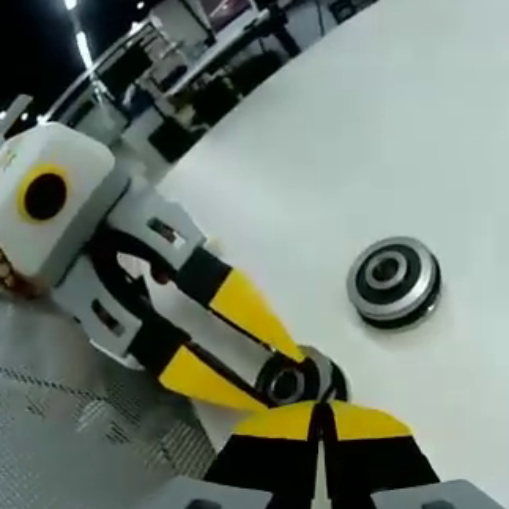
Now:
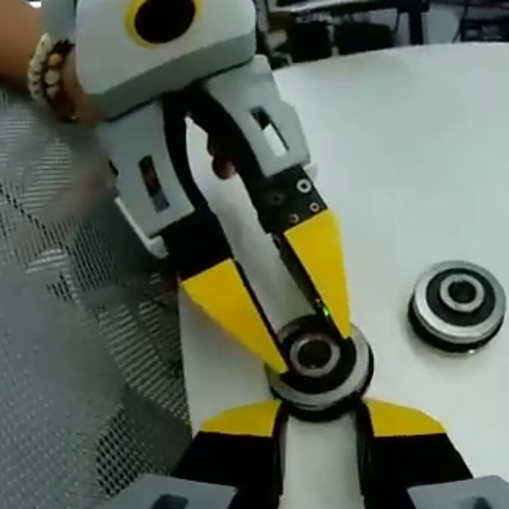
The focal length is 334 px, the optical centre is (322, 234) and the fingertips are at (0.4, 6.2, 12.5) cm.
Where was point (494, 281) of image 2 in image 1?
[413, 242]
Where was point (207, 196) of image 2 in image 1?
[157, 304]
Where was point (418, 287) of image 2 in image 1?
[350, 285]
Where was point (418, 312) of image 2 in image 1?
[358, 307]
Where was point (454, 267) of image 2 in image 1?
[373, 250]
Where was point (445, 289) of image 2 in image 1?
[370, 276]
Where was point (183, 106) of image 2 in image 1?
[107, 246]
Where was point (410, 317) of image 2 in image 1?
[356, 312]
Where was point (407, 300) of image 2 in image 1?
[347, 299]
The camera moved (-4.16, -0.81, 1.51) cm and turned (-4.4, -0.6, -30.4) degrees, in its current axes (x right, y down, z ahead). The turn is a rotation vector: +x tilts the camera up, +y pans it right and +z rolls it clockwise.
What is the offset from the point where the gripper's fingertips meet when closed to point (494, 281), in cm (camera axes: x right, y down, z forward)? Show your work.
Match in image 1: (413, 242)
Lens distortion: too large to triangulate
Depth by eye ≈ 13.3 cm
Right of the camera ≈ 7.6 cm
Down from the camera ≈ 2.1 cm
From the fingertips = (right, down, depth) - fingertips = (7.6, 2.1, 13.3) - (0.4, 6.2, 12.5) = (7.2, -4.1, 0.8) cm
Between the fingers? no
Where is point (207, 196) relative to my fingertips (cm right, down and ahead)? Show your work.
Match in image 1: (157, 304)
Lens distortion: too large to triangulate
Depth by eye ≈ 24.8 cm
Right of the camera ≈ -9.0 cm
Down from the camera ≈ -3.0 cm
From the fingertips = (right, down, depth) - fingertips = (-9.0, -3.0, 24.8) - (0.4, 6.2, 12.5) = (-9.4, -9.2, 12.3) cm
Between the fingers? no
